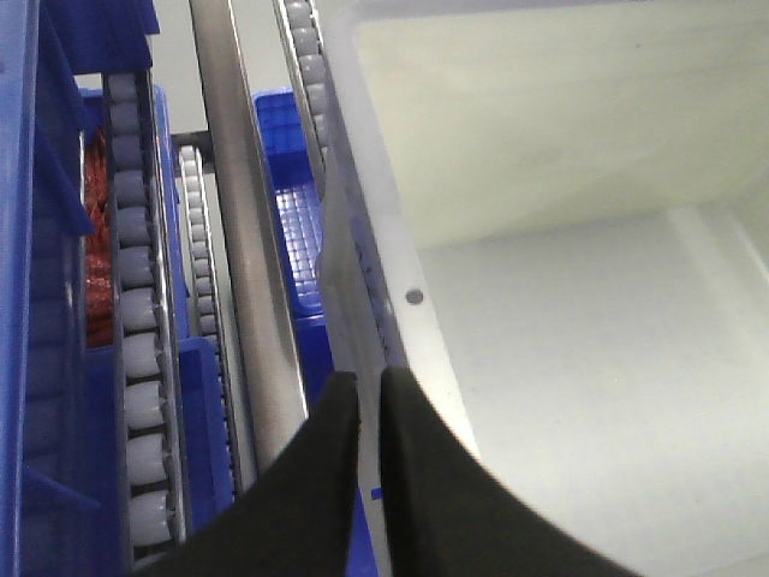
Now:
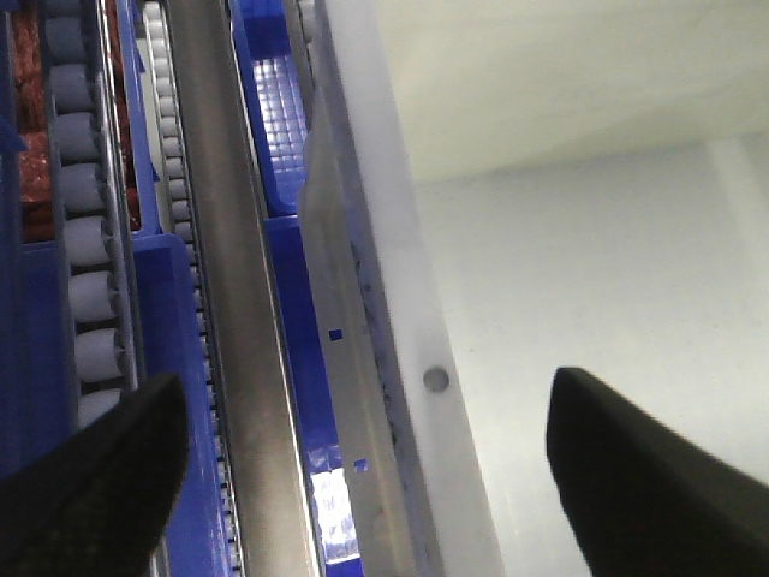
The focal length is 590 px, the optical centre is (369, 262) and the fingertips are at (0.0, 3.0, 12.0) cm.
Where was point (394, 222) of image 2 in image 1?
[382, 200]
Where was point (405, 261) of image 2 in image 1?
[390, 223]
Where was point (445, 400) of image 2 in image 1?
[420, 308]
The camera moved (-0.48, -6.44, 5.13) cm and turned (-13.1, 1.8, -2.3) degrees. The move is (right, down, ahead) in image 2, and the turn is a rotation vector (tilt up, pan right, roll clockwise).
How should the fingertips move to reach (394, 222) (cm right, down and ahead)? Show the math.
Match in image 1: (382, 200)
Lens distortion: small
Without the rotation = (382, 200) rotated by (13.1, -1.8, 2.3) degrees = (369, 58)
Shift in y = 58 − 222 = -164 px
Pixels from centre = 58 − 262 = -204 px
Depth = (focal length × move down − pixels from centre × move ahead) ÷ shift = (590 × (-6.44) − (-204) × 5.13) ÷ (-164) = (-3799.6 − (-1046.52)) ÷ (-164) = -2753.08 ÷ (-164) = 16.8 cm
Right of the camera = (x − centre x) × depth ÷ focal length = (394 − 369) × 16.8 ÷ 590 = 0.7 cm
Down from the camera = (y − centre y) × depth ÷ focal length = (222 − 262) × 16.8 ÷ 590 = -1.1 cm
Offset = (right, down, depth) − fingertips = (0.7, -1.1, 16.8) − (0.0, 3.0, 12.0) = (0.7, -4.1, 4.8) cm
Would the fingertips close on that exact spot? no
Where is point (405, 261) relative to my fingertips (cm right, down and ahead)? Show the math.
Match in image 1: (390, 223)
Lens distortion: small
Without the rotation = (390, 223) rotated by (13.1, -1.8, 2.3) degrees = (376, 84)
Shift in y = 84 − 261 = -177 px
Pixels from centre = 84 − 262 = -178 px
Depth = (focal length × move down − pixels from centre × move ahead) ÷ shift = (590 × (-6.44) − (-178) × 5.13) ÷ (-177) = (-3799.6 − (-913.14)) ÷ (-177) = -2886.46 ÷ (-177) = 16.3 cm
Right of the camera = (x − centre x) × depth ÷ focal length = (405 − 369) × 16.3 ÷ 590 = 1.0 cm
Down from the camera = (y − centre y) × depth ÷ focal length = (261 − 262) × 16.3 ÷ 590 = 0.0 cm
Offset = (right, down, depth) − fingertips = (1.0, 0.0, 16.3) − (0.0, 3.0, 12.0) = (1.0, -3.0, 4.3) cm
Would the fingertips close on that exact spot? no
